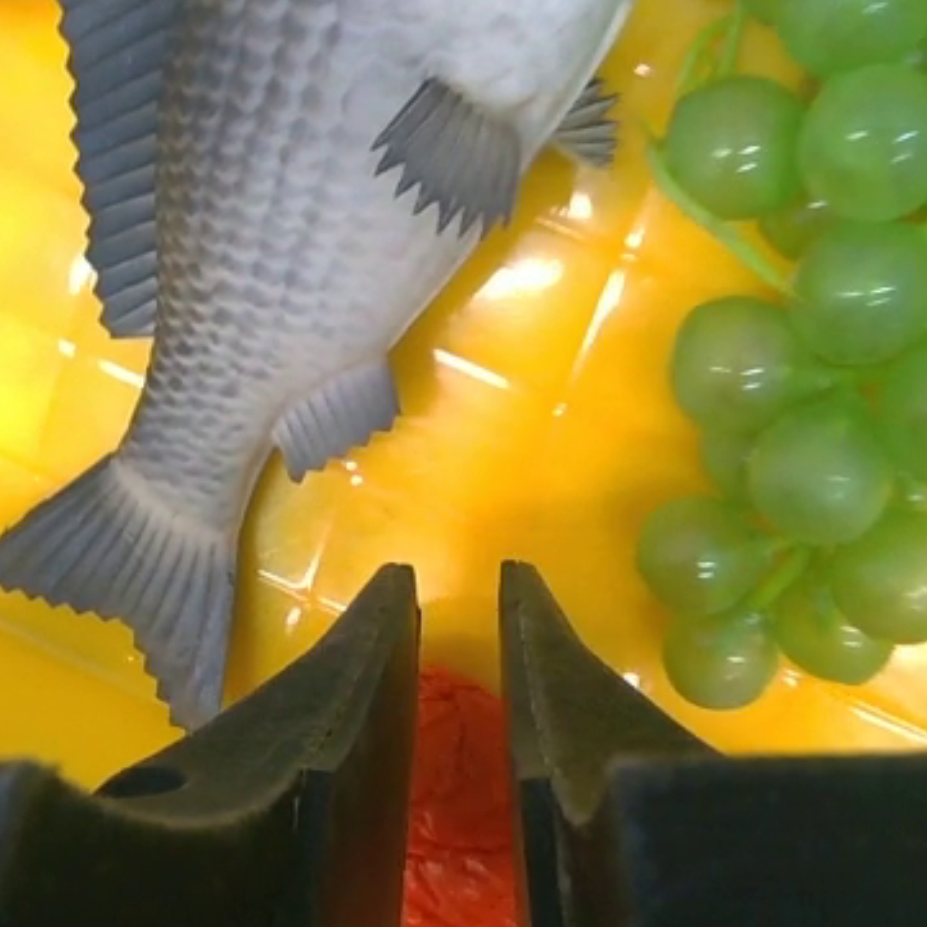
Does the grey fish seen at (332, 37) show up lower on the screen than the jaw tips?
No
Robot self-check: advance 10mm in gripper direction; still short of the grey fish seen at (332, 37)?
Yes
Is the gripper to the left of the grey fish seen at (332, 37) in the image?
No
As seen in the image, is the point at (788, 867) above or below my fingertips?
Below
